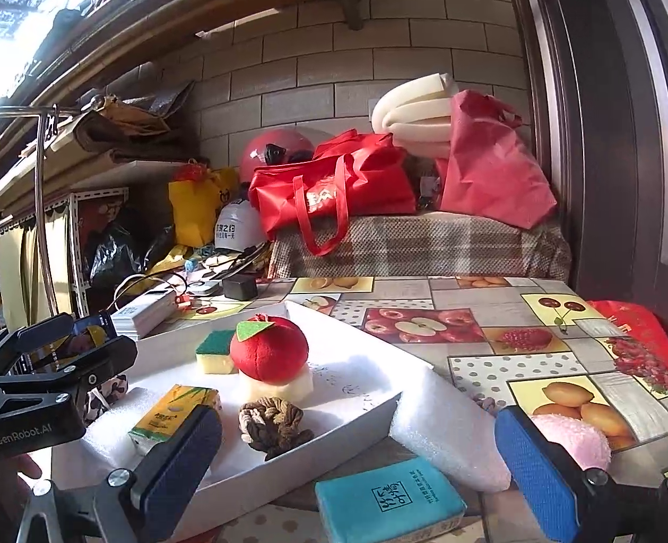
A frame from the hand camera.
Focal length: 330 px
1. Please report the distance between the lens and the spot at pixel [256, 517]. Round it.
0.16 metres
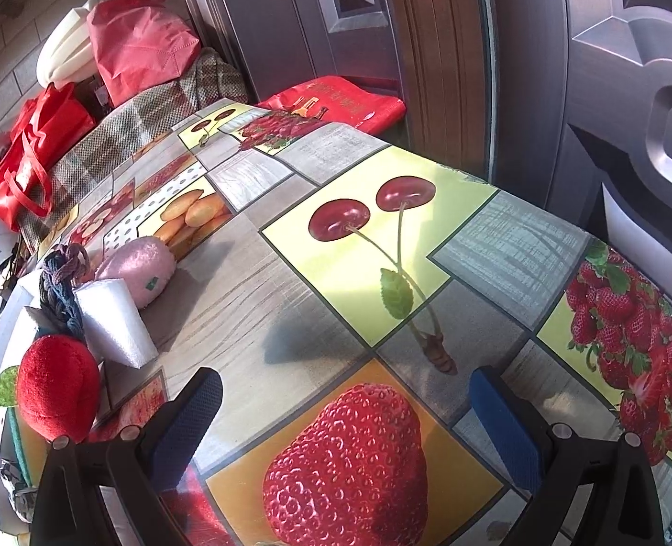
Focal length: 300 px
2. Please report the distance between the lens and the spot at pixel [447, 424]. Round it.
0.10 metres
